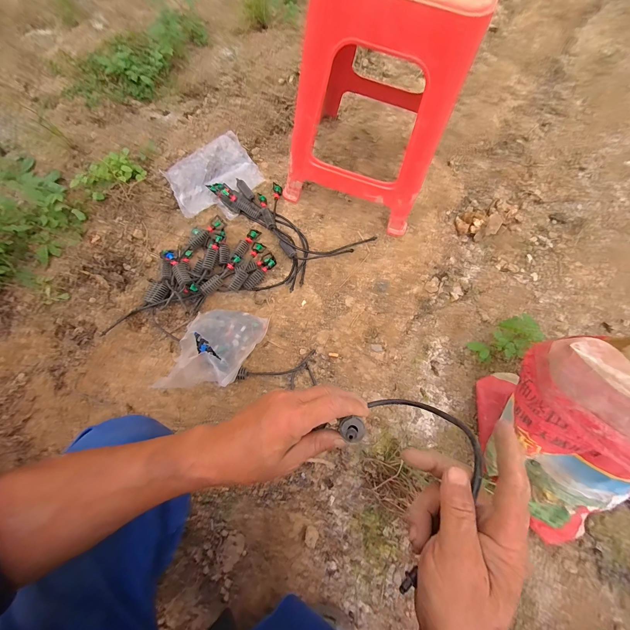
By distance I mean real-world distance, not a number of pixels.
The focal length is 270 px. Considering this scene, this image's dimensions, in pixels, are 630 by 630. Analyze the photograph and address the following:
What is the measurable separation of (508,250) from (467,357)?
0.369m

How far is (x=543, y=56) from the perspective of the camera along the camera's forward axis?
108.3 cm

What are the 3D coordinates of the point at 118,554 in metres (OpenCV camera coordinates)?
(-0.216, 0.263, 0.302)

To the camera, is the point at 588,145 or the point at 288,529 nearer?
the point at 288,529

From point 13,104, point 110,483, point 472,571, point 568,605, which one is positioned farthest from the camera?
point 13,104

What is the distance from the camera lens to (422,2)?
1.298 ft

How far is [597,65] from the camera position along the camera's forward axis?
1.080 m

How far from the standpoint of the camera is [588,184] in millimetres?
873

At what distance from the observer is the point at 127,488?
0.764 feet

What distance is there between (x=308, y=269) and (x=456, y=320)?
41.8 centimetres

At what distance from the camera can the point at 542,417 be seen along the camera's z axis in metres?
0.427

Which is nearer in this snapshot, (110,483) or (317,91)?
(110,483)

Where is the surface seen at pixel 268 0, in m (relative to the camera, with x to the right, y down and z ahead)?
(-0.178, -1.195, 1.040)

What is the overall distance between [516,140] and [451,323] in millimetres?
723

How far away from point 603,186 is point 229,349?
48.72 inches

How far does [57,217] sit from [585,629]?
1444mm

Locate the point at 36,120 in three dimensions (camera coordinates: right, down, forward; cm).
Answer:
(-85.7, -59.7, 84.3)

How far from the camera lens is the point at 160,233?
756 mm

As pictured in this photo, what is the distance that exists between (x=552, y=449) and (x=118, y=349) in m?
0.889

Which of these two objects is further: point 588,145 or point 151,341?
point 588,145

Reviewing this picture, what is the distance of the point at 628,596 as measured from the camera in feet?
1.820

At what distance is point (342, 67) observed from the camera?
759 mm

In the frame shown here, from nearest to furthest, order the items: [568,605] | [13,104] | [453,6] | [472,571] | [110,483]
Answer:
1. [472,571]
2. [110,483]
3. [453,6]
4. [568,605]
5. [13,104]
